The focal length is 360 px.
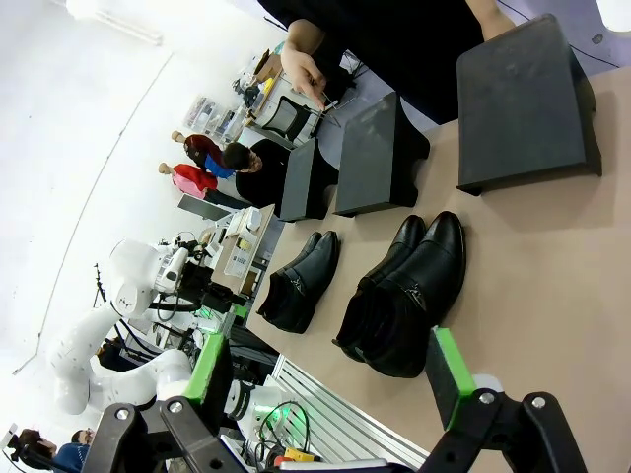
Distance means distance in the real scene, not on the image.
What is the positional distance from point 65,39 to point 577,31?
6.62 metres

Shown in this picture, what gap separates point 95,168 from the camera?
14.823 feet

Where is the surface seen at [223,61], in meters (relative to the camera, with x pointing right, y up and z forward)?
(-1.584, 3.098, 5.404)

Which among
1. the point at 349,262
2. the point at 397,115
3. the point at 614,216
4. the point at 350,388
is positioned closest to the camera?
the point at 614,216

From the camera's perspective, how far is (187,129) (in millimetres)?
5385

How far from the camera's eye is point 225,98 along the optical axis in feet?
19.05

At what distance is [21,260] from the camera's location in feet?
12.33

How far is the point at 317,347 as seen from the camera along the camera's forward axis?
30.67 inches

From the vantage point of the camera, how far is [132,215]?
4833 millimetres

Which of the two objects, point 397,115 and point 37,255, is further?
point 37,255

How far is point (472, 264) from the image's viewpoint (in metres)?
0.50

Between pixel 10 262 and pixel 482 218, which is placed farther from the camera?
pixel 10 262

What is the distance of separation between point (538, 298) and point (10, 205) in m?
5.72

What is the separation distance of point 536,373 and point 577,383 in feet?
0.18

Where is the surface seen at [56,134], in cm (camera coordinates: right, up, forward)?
(-386.5, 162.5, 414.9)

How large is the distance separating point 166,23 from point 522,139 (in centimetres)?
616.2

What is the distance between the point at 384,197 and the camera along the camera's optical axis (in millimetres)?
677

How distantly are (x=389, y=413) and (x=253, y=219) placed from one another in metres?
1.90

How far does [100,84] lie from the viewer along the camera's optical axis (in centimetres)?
454.1

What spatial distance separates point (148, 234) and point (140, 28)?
3577 millimetres

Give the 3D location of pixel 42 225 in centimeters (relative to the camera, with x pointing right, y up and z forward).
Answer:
(-386.0, 26.1, 399.9)

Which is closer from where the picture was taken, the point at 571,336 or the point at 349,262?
the point at 571,336

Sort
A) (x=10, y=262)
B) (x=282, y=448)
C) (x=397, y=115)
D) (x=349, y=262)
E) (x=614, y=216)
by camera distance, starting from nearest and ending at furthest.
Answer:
1. (x=614, y=216)
2. (x=397, y=115)
3. (x=349, y=262)
4. (x=282, y=448)
5. (x=10, y=262)
